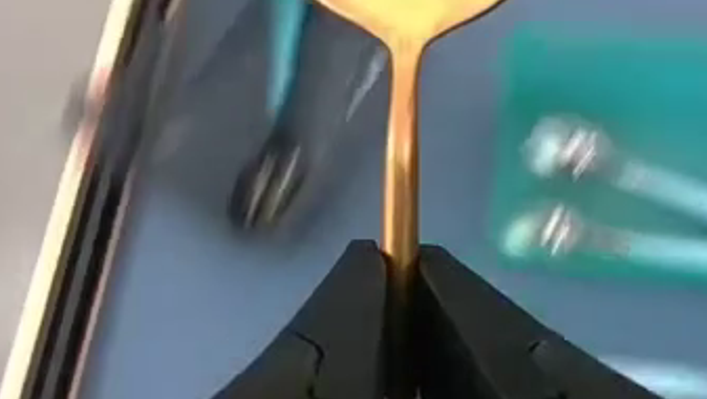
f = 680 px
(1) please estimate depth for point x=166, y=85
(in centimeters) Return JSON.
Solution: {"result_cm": 43.4}
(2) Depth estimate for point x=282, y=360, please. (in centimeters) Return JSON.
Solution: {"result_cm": 6.9}
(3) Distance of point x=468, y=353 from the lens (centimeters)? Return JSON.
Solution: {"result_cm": 7.2}
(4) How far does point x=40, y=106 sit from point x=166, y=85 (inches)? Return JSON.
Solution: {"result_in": 43.1}
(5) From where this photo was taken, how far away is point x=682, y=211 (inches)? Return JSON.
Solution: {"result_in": 15.5}
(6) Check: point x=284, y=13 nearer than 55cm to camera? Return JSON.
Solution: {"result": true}
